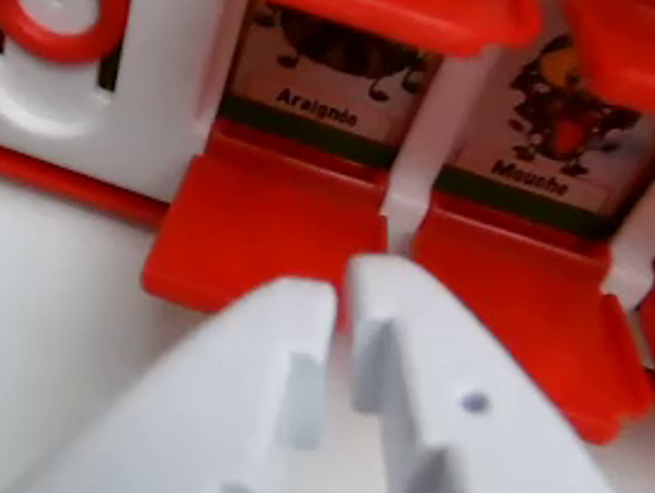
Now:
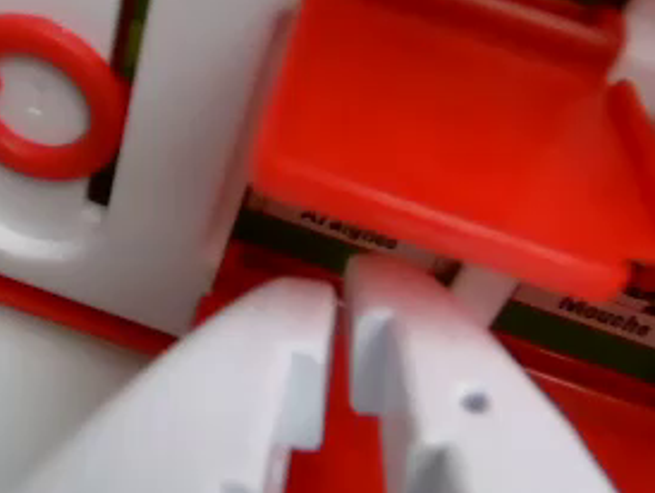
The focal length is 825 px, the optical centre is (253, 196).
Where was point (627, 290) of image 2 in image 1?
[544, 150]
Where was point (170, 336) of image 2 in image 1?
[168, 208]
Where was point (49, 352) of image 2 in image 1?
[65, 229]
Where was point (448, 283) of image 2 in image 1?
[398, 153]
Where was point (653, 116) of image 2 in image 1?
out of view
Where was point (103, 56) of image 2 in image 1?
out of view
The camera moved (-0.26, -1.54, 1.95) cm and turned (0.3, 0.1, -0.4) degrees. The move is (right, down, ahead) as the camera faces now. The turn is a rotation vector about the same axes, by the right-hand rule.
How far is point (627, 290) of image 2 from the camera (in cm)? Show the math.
Match in image 1: (544, 150)
Lens distortion: small
With the camera's turn undone = (544, 150) rotated by (-0.3, -0.1, 0.4) degrees = (543, 156)
Shift in y = 156 - 290 = -134 px
Pixels from centre = 156 - 196 = -40 px
Depth = (focal length * move down - pixels from centre * move ahead) / shift = (825 * (-1.54) - (-40) * 1.95) / (-134) = (-1270.5 - (-78)) / (-134) = -1192.5 / (-134) = 8.9 cm
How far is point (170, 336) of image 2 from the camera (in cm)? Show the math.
Match in image 1: (168, 208)
Lens distortion: small
With the camera's turn undone = (168, 208) rotated by (-0.3, -0.1, 0.4) degrees = (166, 212)
Shift in y = 212 - 336 = -124 px
Pixels from centre = 212 - 196 = 16 px
Depth = (focal length * move down - pixels from centre * move ahead) / shift = (825 * (-1.54) - 16 * 1.95) / (-124) = (-1270.5 - 31.2) / (-124) = -1301.7 / (-124) = 10.5 cm
